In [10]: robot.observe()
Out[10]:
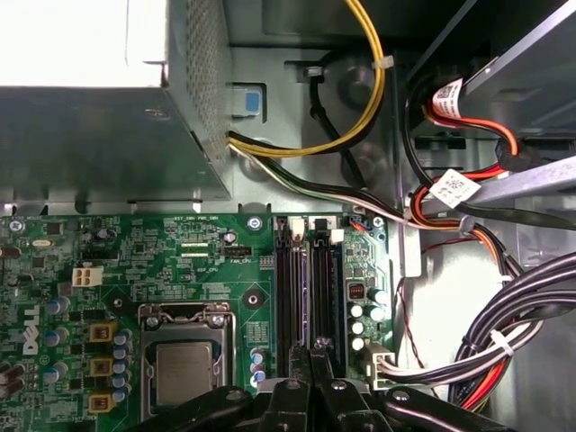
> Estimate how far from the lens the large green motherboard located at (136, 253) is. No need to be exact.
Roughly 20 centimeters
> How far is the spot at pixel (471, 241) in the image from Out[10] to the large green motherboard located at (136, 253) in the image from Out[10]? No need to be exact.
Roughly 21 centimeters
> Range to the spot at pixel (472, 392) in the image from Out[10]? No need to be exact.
Roughly 16 centimeters
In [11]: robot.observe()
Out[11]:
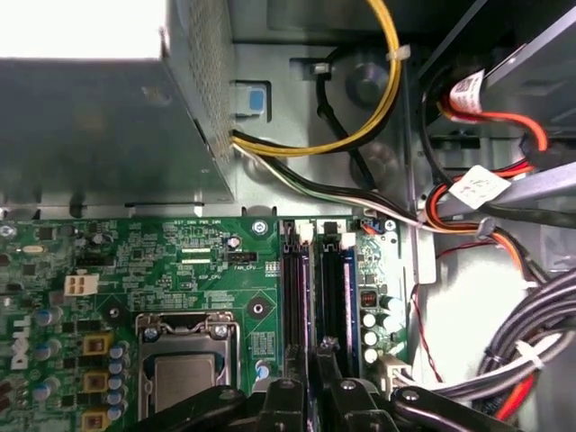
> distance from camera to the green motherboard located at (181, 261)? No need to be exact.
Roughly 19 centimeters
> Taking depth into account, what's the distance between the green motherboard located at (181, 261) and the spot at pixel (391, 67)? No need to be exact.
Roughly 14 centimeters
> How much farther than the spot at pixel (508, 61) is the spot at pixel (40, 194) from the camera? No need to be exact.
Roughly 3 centimeters
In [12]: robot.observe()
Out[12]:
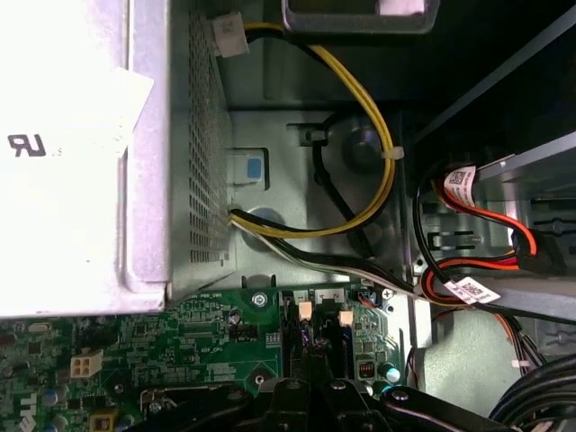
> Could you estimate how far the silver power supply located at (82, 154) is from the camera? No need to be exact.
Roughly 6 centimeters
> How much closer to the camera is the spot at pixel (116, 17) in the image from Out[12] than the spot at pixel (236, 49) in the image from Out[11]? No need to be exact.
15 centimeters
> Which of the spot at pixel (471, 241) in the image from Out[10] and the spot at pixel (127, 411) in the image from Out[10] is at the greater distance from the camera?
The spot at pixel (471, 241) in the image from Out[10]
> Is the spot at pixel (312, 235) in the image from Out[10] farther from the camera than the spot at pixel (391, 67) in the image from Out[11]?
Yes
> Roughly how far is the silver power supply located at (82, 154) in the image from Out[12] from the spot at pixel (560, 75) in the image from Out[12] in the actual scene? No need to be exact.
Roughly 14 centimeters
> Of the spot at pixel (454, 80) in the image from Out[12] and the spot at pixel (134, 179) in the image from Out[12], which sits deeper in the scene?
The spot at pixel (454, 80) in the image from Out[12]
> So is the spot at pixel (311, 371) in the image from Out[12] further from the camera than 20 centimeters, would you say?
No
